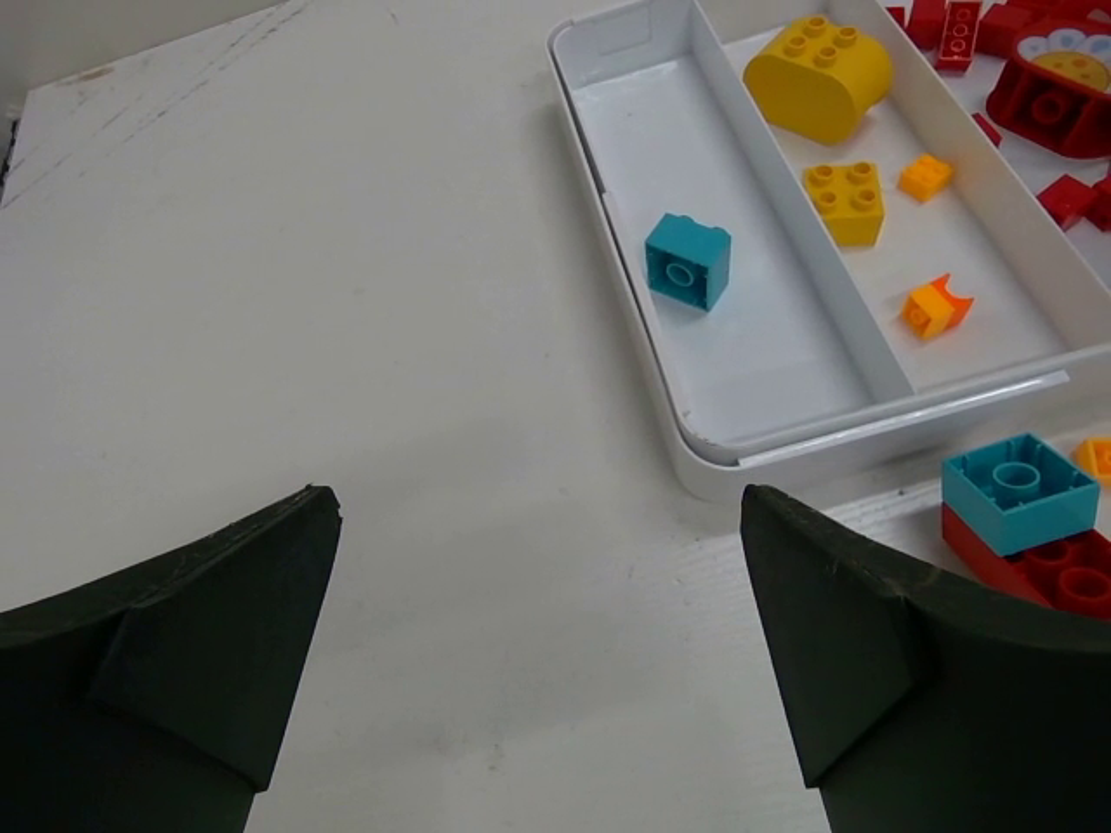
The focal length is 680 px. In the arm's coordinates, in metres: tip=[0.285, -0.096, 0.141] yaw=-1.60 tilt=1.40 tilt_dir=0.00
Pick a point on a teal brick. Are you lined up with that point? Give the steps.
Teal brick: pixel (686, 262)
Spot straight below the gripper: (609, 628)
Gap right in the image: about 0.044 m
Gap up in the image: about 0.141 m
Image right, in the arm's axes = (cos(yaw), sin(yaw)) = (cos(-1.60), sin(-1.60)) = (-0.029, -1.000)
Image up, in the arm's axes = (-sin(yaw), cos(yaw)) = (1.000, -0.029)
Move = gap right * image right + gap up * image up = 0.044 * (-0.029, -1.000) + 0.141 * (1.000, -0.029) = (0.140, -0.048) m
Goal = tip + move = (0.285, -0.096) + (0.140, -0.048) = (0.425, -0.144) m
Distance to move = sqrt(0.140^2 + (-0.048)^2) = 0.148 m
Lined up (within 0.02 m)? 0.148 >= 0.02, so no
